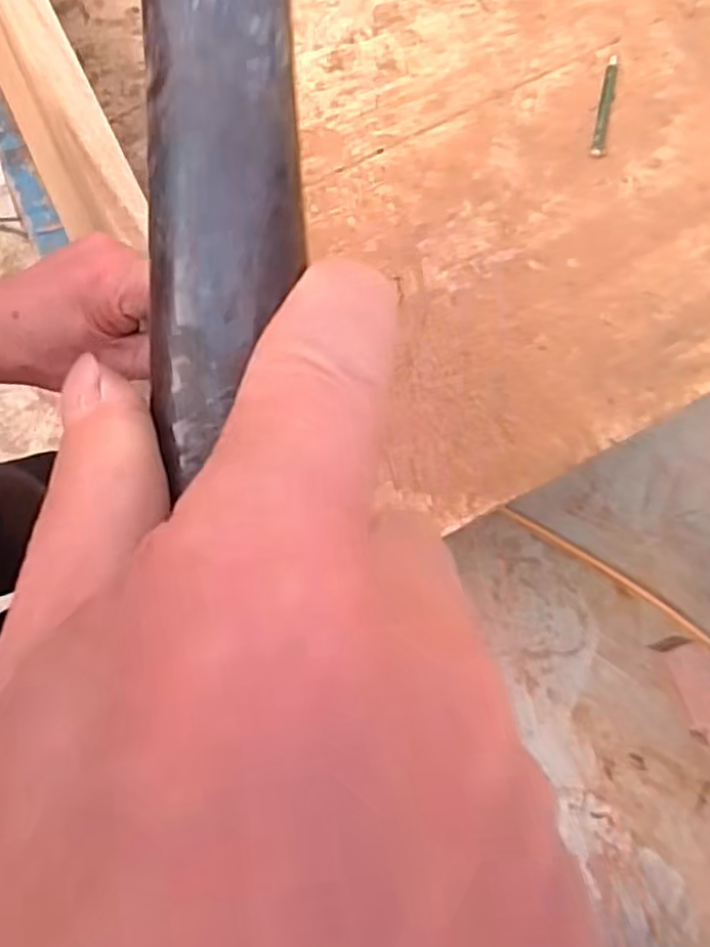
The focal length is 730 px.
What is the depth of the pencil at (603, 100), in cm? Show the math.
Edge pixels: (614, 55), (596, 157)
Real size across the line of sight ~ 8.1 cm
Apparent size = sqrt((614 - 596)**2 + (157 - 55)**2) = 104 px
Distance = focal length * real size / apparent size = 730 * 8.1 / 104 = 56.9 cm
